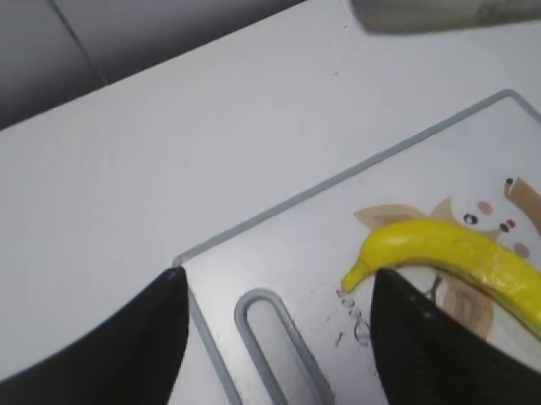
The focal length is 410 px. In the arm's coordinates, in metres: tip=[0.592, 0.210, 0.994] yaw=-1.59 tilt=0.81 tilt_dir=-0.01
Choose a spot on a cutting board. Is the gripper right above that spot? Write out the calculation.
Cutting board: at (290, 337)
Spot straight below the gripper: (278, 356)
Gap right in the image: about 0.010 m
Gap up in the image: about 0.014 m
Image right, in the arm's axes = (cos(yaw), sin(yaw)) = (cos(-1.59), sin(-1.59)) = (-0.019, -1.000)
Image up, in the arm's axes = (-sin(yaw), cos(yaw)) = (1.000, -0.019)
Move = gap right * image right + gap up * image up = 0.010 * (-0.019, -1.000) + 0.014 * (1.000, -0.019) = (0.014, -0.010) m
Target = tip + move = (0.592, 0.210) + (0.014, -0.010) = (0.606, 0.200) m
Length of the move = sqrt(0.014^2 + (-0.010)^2) = 0.017 m
Lined up (within 0.02 m)? 0.017 < 0.02, so yes
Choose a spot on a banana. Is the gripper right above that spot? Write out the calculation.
Banana: at (423, 240)
Spot straight below the gripper: (278, 356)
Gap right in the image: about 0.109 m
Gap up in the image: about 0.080 m
Image right, in the arm's axes = (cos(yaw), sin(yaw)) = (cos(-1.59), sin(-1.59)) = (-0.019, -1.000)
Image up, in the arm's axes = (-sin(yaw), cos(yaw)) = (1.000, -0.019)
Move = gap right * image right + gap up * image up = 0.109 * (-0.019, -1.000) + 0.080 * (1.000, -0.019) = (0.078, -0.111) m
Target = tip + move = (0.592, 0.210) + (0.078, -0.111) = (0.670, 0.099) m
Length of the move = sqrt(0.078^2 + (-0.111)^2) = 0.136 m
Lined up (within 0.02 m)? 0.136 >= 0.02, so no
